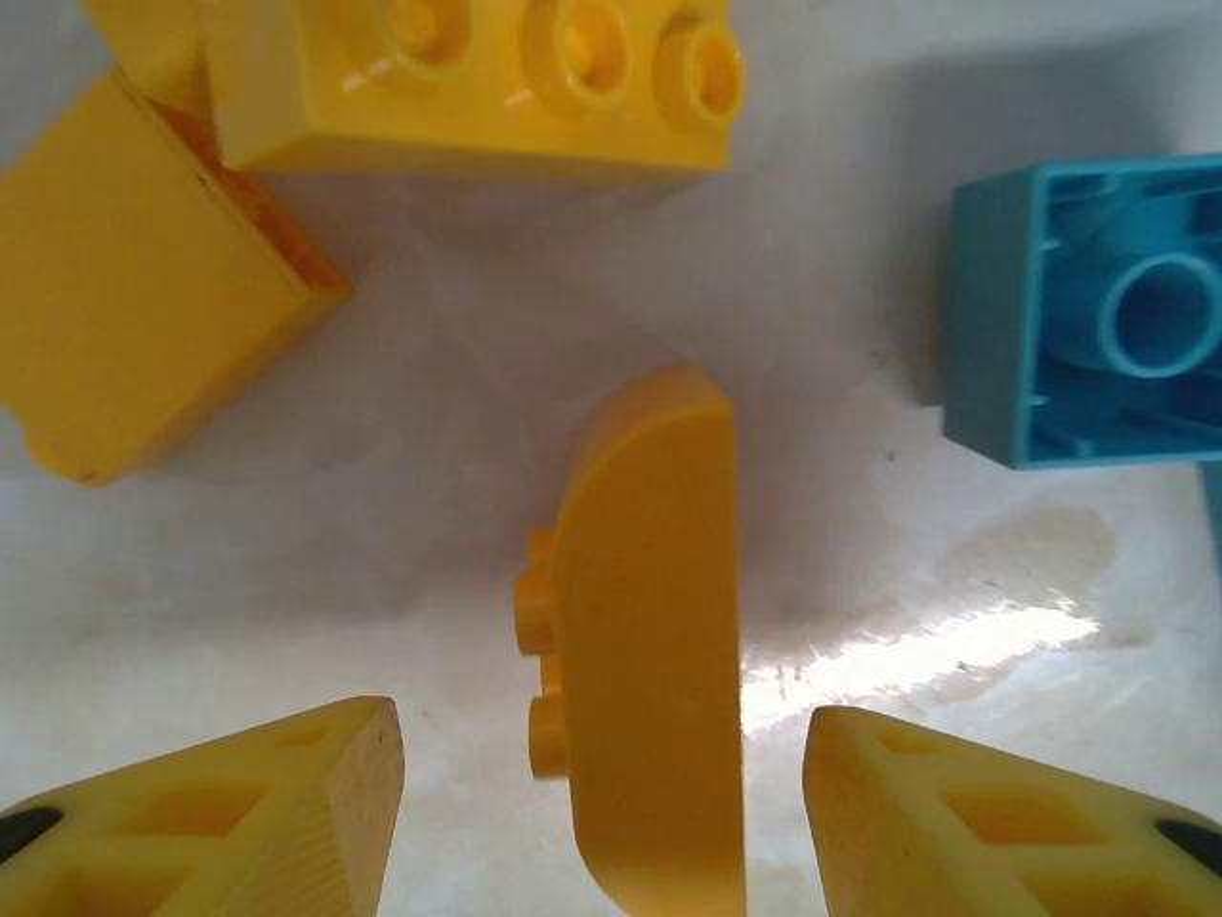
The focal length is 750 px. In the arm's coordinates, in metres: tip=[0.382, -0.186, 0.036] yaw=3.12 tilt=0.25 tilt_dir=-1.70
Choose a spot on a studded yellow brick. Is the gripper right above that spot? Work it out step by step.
Studded yellow brick: pixel (480, 79)
Going straight down, the gripper lands at: (604, 739)
Gap right in the picture ≈ -0.012 m
Gap up in the picture ≈ 0.071 m
Picture right, in the arm's axes = (cos(yaw), sin(yaw)) = (cos(3.12), sin(3.12)) = (-1.000, 0.022)
Picture up, in the arm's axes = (-sin(yaw), cos(yaw)) = (-0.022, -1.000)
Move = gap right × picture right + gap up × picture up = -0.012 × (-1.000, 0.022) + 0.071 × (-0.022, -1.000) = (0.010, -0.071) m
Goal = tip + move = (0.382, -0.186) + (0.010, -0.071) = (0.392, -0.257) m
Distance to move = √(0.010² + (-0.071)²) = 0.072 m
Lined up (within 0.02 m)? 0.072 ≥ 0.02, so no
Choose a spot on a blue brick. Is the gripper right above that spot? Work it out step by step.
Blue brick: pixel (1089, 316)
Going straight down, the gripper lands at: (604, 739)
Gap right in the picture ≈ 0.051 m
Gap up in the picture ≈ 0.052 m
Picture right, in the arm's axes = (cos(yaw), sin(yaw)) = (cos(3.12), sin(3.12)) = (-1.000, 0.022)
Picture up, in the arm's axes = (-sin(yaw), cos(yaw)) = (-0.022, -1.000)
Move = gap right × picture right + gap up × picture up = 0.051 × (-1.000, 0.022) + 0.052 × (-0.022, -1.000) = (-0.052, -0.051) m
Goal = tip + move = (0.382, -0.186) + (-0.052, -0.051) = (0.330, -0.237) m
Distance to move = √((-0.052)² + (-0.051)²) = 0.073 m
Lined up (within 0.02 m)? 0.073 ≥ 0.02, so no
